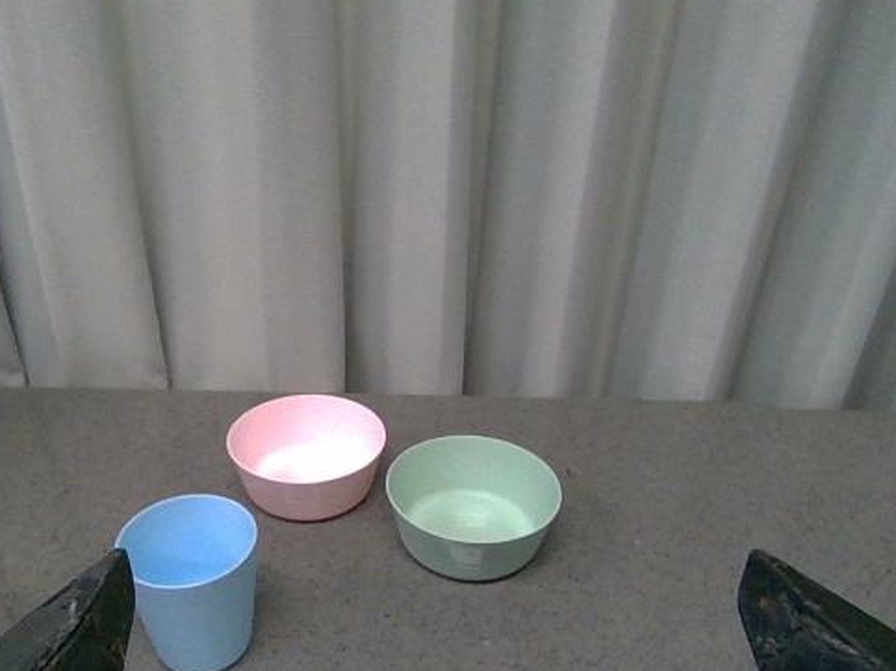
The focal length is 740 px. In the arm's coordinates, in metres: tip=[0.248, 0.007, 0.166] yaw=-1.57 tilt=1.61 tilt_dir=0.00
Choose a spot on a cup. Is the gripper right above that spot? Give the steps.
Cup: pixel (188, 544)
Spot straight below the gripper: below the image
Error right in the image ≈ -0.119 m
Error up in the image ≈ 0.278 m
Image right, in the arm's axes = (cos(yaw), sin(yaw)) = (cos(-1.57), sin(-1.57)) = (0.001, -1.000)
Image up, in the arm's axes = (-sin(yaw), cos(yaw)) = (1.000, 0.001)
Move = error right * image right + error up * image up = -0.119 * (0.001, -1.000) + 0.278 * (1.000, 0.001) = (0.278, 0.119) m
Goal = tip + move = (0.248, 0.007) + (0.278, 0.119) = (0.526, 0.126) m
Length of the move = sqrt(0.278^2 + 0.119^2) = 0.302 m
Lined up (within 0.02 m)? 0.302 >= 0.02, so no
